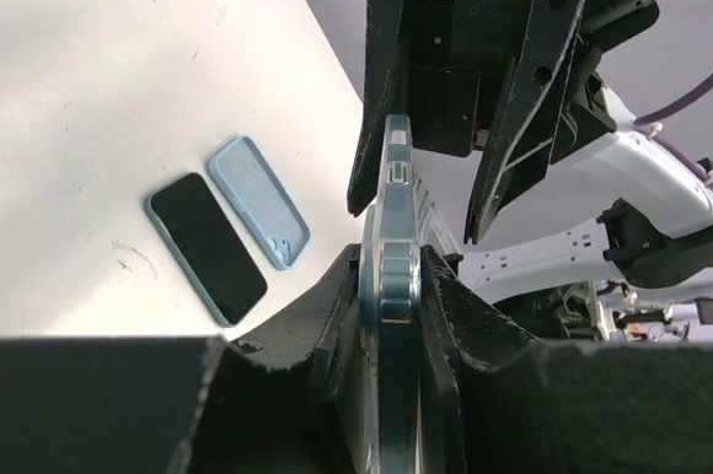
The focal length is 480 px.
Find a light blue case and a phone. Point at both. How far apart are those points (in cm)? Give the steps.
Light blue case: pixel (239, 168), depth ≈ 53.7 cm
Phone: pixel (185, 209), depth ≈ 45.9 cm
Gap across the image ≈ 5.1 cm
Depth gap = 53.7 − 45.9 = 7.8 cm
Total distance = √(gap across the image² + depth gap²) = √(5.1² + 7.8²) = 9.3 cm
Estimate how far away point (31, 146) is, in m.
0.362
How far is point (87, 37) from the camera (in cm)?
42.9
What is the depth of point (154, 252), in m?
0.429
